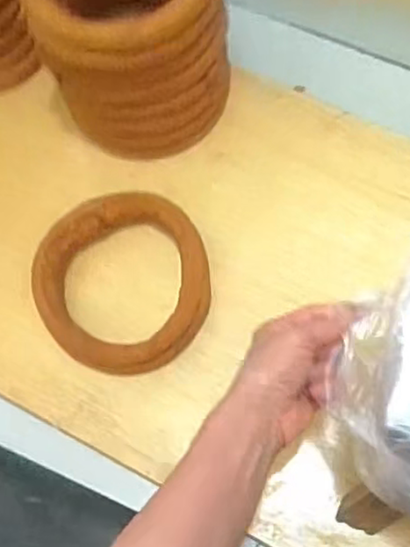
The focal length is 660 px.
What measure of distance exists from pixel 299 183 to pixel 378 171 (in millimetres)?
80

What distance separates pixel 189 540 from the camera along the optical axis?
359 mm

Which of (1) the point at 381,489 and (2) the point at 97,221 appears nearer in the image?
(1) the point at 381,489

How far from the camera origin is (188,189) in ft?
2.178

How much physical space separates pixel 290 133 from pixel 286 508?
367 mm

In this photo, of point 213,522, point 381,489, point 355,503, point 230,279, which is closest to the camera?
point 213,522

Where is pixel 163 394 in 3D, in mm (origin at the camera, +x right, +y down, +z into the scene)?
(-37, 109, 593)

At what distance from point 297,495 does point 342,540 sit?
5.3 centimetres

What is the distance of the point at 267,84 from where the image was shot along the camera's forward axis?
2.307 feet

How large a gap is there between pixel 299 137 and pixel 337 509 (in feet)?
1.196

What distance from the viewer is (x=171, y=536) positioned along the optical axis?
14.09 inches

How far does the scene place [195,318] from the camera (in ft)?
1.997

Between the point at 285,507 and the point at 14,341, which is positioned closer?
the point at 285,507

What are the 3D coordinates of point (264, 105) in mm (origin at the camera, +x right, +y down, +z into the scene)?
(62, -169, 695)

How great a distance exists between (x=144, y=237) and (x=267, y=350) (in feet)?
0.759

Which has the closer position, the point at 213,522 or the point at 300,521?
the point at 213,522

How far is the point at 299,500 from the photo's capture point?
21.75 inches

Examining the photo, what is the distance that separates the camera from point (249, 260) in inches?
24.69

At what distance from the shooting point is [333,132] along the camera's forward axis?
0.682 m

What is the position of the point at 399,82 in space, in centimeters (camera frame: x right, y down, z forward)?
(20.1, -19.6, 69.6)

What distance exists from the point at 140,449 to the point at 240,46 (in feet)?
1.391

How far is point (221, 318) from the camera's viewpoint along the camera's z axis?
0.612 metres

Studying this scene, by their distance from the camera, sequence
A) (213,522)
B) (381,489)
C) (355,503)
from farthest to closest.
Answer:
(355,503)
(381,489)
(213,522)
